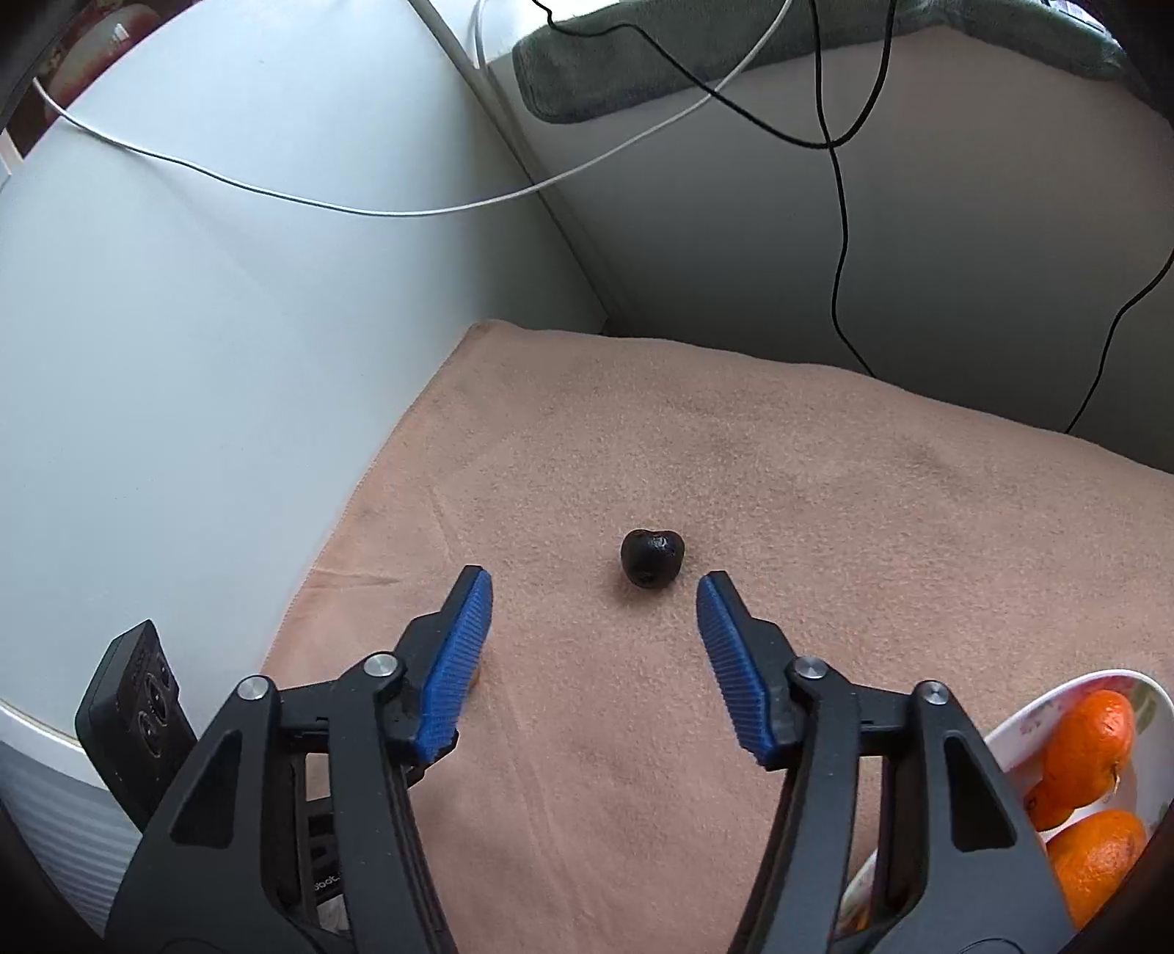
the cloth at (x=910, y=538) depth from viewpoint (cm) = 15.2
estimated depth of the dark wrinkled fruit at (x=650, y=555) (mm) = 183
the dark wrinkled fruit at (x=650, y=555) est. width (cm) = 2.6
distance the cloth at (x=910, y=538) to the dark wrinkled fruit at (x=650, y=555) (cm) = 11.3
